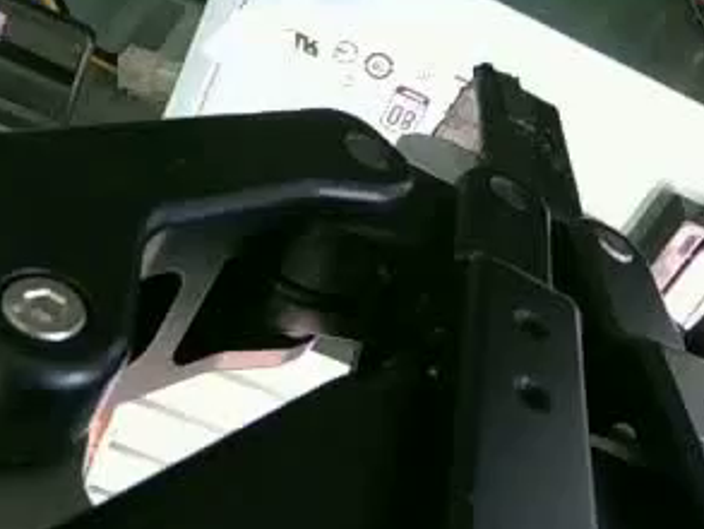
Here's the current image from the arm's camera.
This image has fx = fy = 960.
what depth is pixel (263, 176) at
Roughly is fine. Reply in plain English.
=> It's roughly 4 inches from the lens.
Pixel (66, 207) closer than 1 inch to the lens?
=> No.
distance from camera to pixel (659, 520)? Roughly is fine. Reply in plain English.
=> Close to 3 inches.
